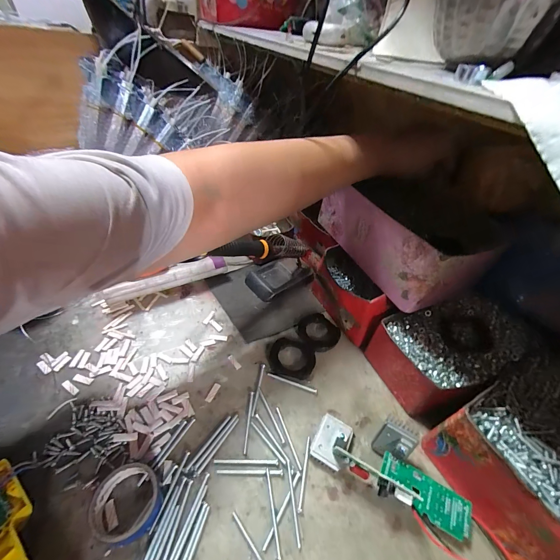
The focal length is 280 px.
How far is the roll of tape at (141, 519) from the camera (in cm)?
23.0
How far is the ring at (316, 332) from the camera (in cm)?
38.9
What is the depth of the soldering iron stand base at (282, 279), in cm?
45.7
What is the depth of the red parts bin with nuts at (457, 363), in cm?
35.6
